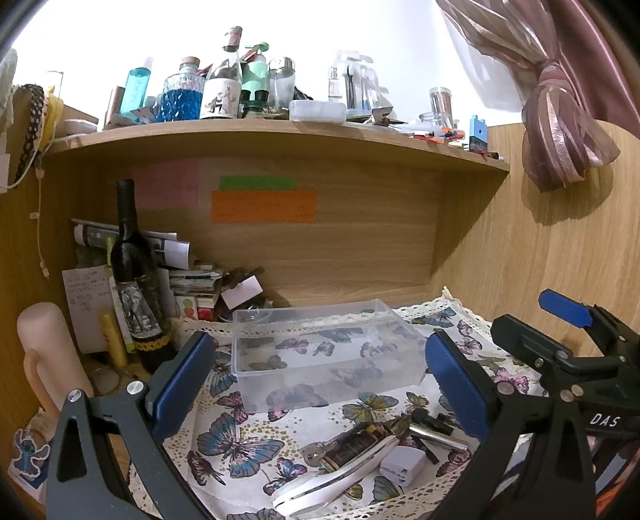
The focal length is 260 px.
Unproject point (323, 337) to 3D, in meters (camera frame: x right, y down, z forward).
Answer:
(0.007, 0.143, 0.455)

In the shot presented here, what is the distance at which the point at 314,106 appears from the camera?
240 millimetres

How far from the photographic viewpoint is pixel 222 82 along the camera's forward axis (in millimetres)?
246

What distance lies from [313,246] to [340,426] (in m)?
0.358

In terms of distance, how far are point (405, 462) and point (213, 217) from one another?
19.29 inches

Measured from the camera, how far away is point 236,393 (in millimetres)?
297

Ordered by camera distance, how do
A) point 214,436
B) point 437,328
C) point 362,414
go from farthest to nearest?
point 437,328
point 362,414
point 214,436

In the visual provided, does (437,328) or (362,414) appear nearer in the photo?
(362,414)

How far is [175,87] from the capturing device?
23.2 centimetres

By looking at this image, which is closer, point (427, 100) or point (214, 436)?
point (214, 436)

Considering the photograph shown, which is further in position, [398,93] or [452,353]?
[398,93]

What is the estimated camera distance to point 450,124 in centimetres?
41.4

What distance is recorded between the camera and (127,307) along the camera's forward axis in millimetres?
272

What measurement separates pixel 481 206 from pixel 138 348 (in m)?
0.673

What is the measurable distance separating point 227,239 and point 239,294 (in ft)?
0.388

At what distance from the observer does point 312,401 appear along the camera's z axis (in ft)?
0.938

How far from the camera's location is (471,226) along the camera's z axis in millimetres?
479

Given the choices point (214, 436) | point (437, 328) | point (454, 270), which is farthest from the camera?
point (454, 270)

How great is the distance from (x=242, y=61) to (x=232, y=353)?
1.546 feet

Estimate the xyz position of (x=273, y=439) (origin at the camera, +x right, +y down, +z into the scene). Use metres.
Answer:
(-0.054, 0.205, 0.234)

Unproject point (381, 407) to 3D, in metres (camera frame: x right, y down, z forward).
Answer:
(0.081, 0.193, 0.287)

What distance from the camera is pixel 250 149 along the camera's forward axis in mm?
375

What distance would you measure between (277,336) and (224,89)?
16.02 inches
